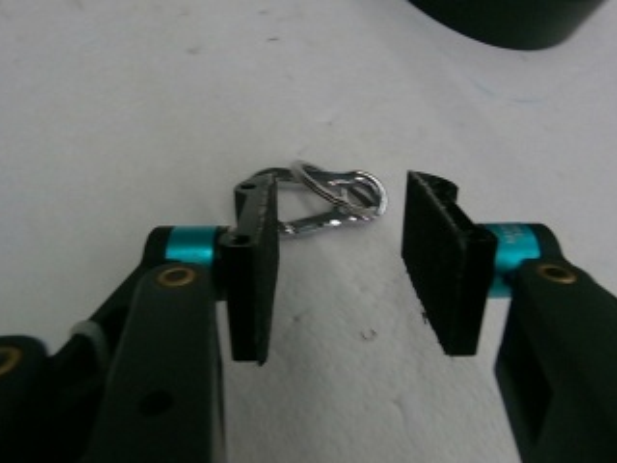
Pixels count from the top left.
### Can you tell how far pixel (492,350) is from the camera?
5.4 inches

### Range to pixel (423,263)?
3.9 inches

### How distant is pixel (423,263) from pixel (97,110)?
4.3 inches

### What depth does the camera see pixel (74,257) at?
4.5 inches

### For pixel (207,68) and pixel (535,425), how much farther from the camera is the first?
3.4 inches

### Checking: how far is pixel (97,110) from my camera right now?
5.2 inches

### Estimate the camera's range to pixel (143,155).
5.2 inches

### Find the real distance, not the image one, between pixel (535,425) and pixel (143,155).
4.8 inches

